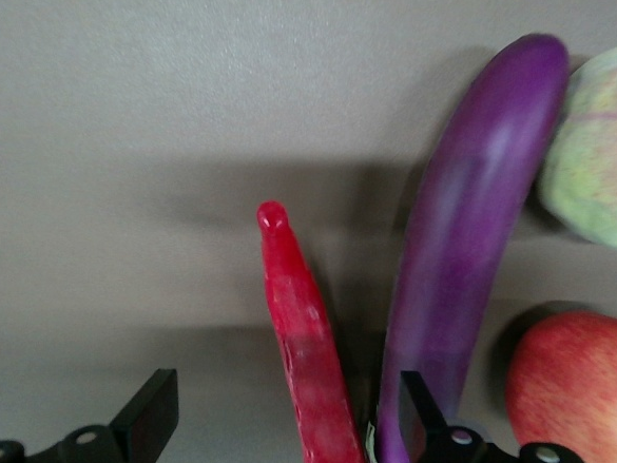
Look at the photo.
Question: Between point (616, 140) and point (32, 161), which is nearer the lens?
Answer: Point (616, 140)

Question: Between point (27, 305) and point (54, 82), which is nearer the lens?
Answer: Point (54, 82)

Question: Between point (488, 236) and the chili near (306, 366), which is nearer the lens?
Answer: Point (488, 236)

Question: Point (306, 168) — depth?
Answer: 179 millimeters

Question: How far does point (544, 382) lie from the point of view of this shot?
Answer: 168 millimeters

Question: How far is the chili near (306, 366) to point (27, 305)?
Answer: 133 millimeters

